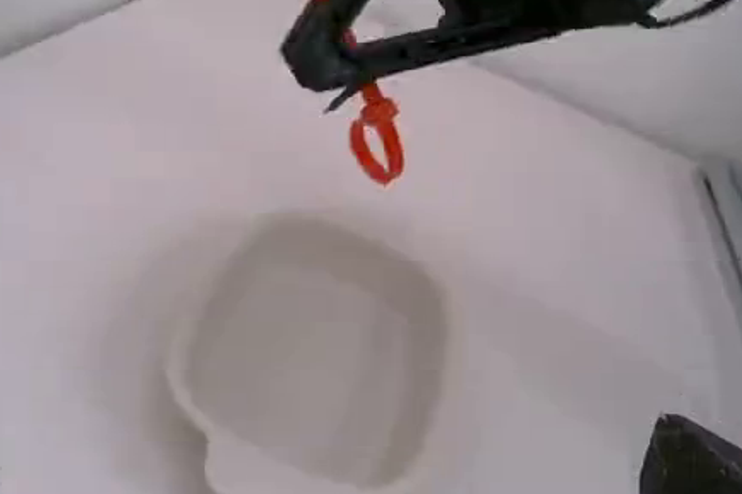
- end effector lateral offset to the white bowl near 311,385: left 0.4 centimetres
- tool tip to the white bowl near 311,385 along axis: 22.9 centimetres
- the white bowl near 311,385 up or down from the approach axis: down
